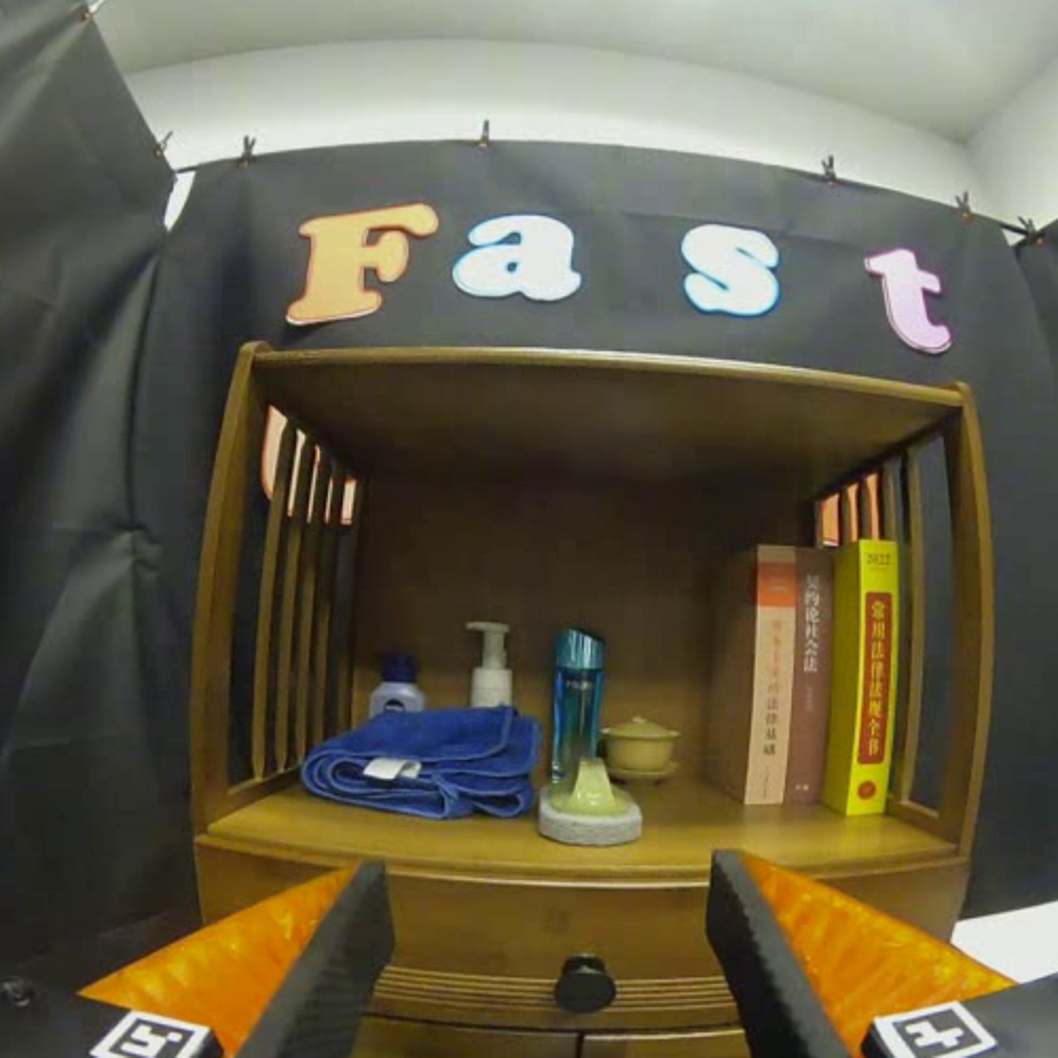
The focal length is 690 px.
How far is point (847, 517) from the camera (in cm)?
73.8
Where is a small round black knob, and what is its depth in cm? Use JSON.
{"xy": [582, 989], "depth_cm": 37.0}
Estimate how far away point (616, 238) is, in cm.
130.3
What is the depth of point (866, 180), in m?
1.594
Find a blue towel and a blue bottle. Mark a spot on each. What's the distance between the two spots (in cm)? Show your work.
Blue towel: pixel (470, 745), depth ≈ 59.8 cm
Blue bottle: pixel (582, 650), depth ≈ 76.0 cm
Difference in the image plane ≈ 13.6 cm
Depth difference = 76.0 − 59.8 = 16.2 cm
Straight-line distance = √(difference in the image plane² + depth difference²) = √(13.6² + 16.2²) = 21.2 cm
